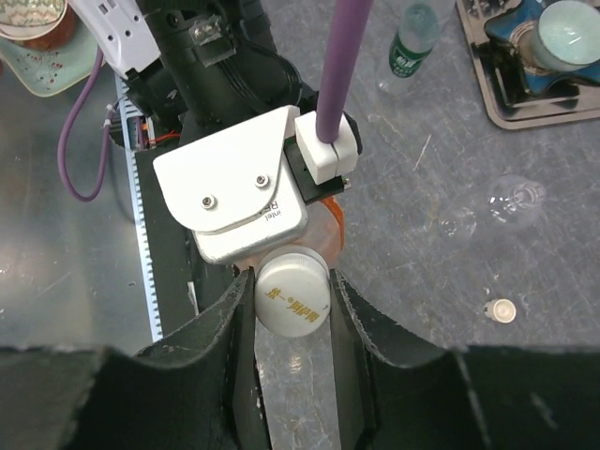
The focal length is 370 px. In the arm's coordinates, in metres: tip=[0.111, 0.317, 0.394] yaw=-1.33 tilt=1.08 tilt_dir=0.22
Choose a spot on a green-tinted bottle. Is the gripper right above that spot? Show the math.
Green-tinted bottle: pixel (410, 48)
Where the gripper would land: (293, 276)
Offset right in the image ~ 0.157 m
Offset up in the image ~ 0.308 m
Image right, in the arm's axes = (cos(yaw), sin(yaw)) = (cos(-1.33), sin(-1.33)) = (0.238, -0.971)
Image up, in the arm's axes = (-sin(yaw), cos(yaw)) = (0.971, 0.238)
Move = offset right * image right + offset up * image up = 0.157 * (0.238, -0.971) + 0.308 * (0.971, 0.238) = (0.336, -0.079) m
Target = tip + move = (0.111, 0.317) + (0.336, -0.079) = (0.447, 0.238) m
Length of the move = sqrt(0.336**2 + (-0.079)**2) = 0.345 m
Lined up (within 0.02 m)? 0.345 >= 0.02, so no
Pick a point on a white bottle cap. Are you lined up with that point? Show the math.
White bottle cap: pixel (292, 293)
Where the gripper would land: (293, 276)
Offset right in the image ~ -0.001 m
Offset up in the image ~ -0.007 m
Image right, in the arm's axes = (cos(yaw), sin(yaw)) = (cos(-1.33), sin(-1.33)) = (0.238, -0.971)
Image up, in the arm's axes = (-sin(yaw), cos(yaw)) = (0.971, 0.238)
Move = offset right * image right + offset up * image up = -0.001 * (0.238, -0.971) + (-0.007) * (0.971, 0.238) = (-0.007, -0.001) m
Target = tip + move = (0.111, 0.317) + (-0.007, -0.001) = (0.104, 0.316) m
Length of the move = sqrt((-0.007)**2 + (-0.001)**2) = 0.007 m
Lined up (within 0.02 m)? 0.007 < 0.02, so yes
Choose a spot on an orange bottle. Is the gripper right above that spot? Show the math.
Orange bottle: pixel (330, 226)
Where the gripper would land: (293, 276)
Offset right in the image ~ 0.019 m
Offset up in the image ~ 0.026 m
Image right, in the arm's axes = (cos(yaw), sin(yaw)) = (cos(-1.33), sin(-1.33)) = (0.238, -0.971)
Image up, in the arm's axes = (-sin(yaw), cos(yaw)) = (0.971, 0.238)
Move = offset right * image right + offset up * image up = 0.019 * (0.238, -0.971) + 0.026 * (0.971, 0.238) = (0.030, -0.012) m
Target = tip + move = (0.111, 0.317) + (0.030, -0.012) = (0.141, 0.305) m
Length of the move = sqrt(0.030**2 + (-0.012)**2) = 0.032 m
Lined up (within 0.02 m)? 0.032 >= 0.02, so no
